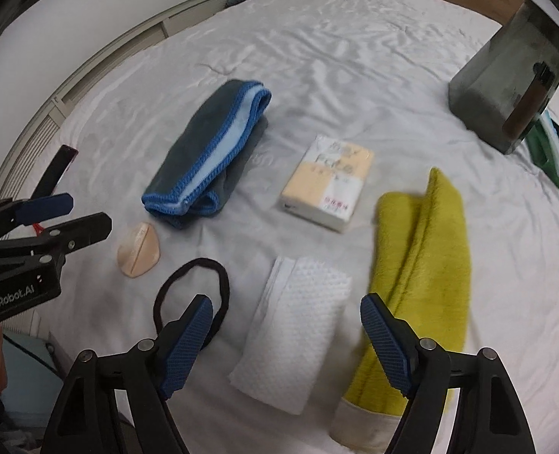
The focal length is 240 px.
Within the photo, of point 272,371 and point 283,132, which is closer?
point 272,371

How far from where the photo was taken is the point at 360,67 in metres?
0.27

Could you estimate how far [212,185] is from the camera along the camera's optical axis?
18.0 cm

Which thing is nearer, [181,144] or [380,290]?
[380,290]

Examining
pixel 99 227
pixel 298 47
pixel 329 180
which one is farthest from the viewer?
pixel 298 47

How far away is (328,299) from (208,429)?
134 mm

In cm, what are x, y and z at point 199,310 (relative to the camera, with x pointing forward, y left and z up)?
(9.4, 3.5, -3.6)

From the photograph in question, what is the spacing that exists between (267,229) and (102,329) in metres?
0.19

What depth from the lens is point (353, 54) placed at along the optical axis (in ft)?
0.97

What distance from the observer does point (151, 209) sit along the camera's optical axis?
0.19 m

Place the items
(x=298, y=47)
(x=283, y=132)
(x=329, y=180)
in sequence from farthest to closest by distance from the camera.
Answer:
(x=298, y=47) → (x=283, y=132) → (x=329, y=180)

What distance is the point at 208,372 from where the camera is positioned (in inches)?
5.50

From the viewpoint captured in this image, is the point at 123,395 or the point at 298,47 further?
the point at 298,47

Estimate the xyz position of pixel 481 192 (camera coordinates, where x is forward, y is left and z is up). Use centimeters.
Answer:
(16.7, -19.7, 3.7)

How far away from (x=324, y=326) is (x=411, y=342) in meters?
0.08

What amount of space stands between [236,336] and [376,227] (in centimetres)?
13.0

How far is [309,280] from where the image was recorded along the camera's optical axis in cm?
15.0

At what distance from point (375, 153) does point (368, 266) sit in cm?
10.7

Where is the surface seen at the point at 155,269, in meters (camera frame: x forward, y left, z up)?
(0.180, 0.106, -0.035)

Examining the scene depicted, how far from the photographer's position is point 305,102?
0.24 m

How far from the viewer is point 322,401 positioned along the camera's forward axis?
0.400 feet

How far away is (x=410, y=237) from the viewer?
14.6 centimetres

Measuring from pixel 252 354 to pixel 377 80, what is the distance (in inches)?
13.36
